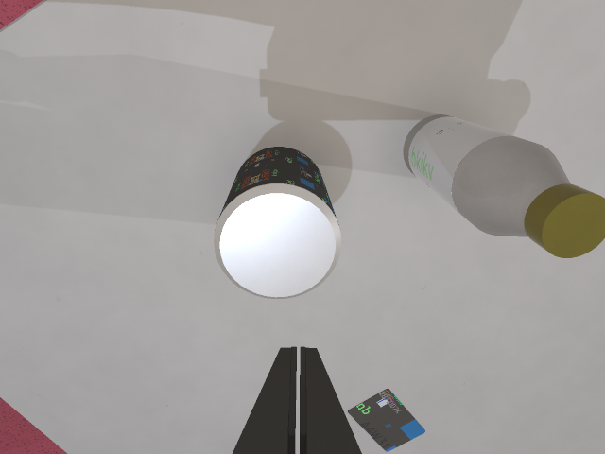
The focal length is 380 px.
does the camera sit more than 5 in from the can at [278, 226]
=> Yes.
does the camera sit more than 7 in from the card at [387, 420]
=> Yes.
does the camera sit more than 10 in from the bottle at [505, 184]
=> No.
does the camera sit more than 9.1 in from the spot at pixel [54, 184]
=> Yes.
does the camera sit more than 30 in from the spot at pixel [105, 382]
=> No.
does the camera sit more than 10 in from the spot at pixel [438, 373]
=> Yes.
